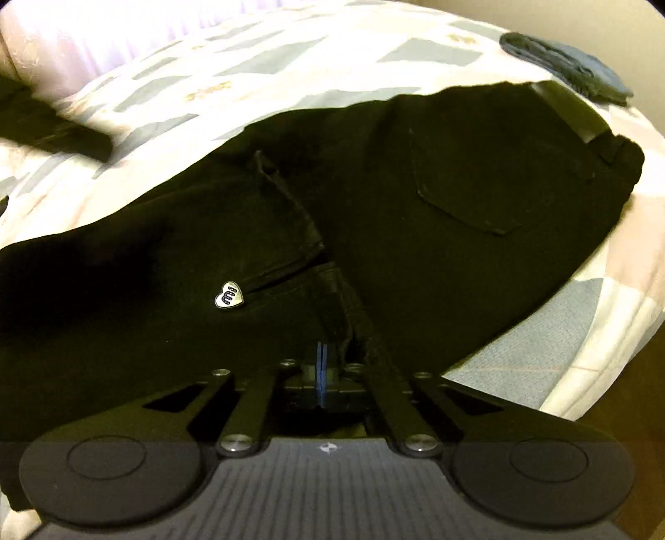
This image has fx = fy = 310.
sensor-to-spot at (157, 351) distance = 14.3 centimetres
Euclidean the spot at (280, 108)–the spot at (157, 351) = 27.5 centimetres
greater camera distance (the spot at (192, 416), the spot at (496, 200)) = The spot at (496, 200)
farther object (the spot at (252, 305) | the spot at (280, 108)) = The spot at (280, 108)
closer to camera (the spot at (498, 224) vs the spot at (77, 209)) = The spot at (498, 224)
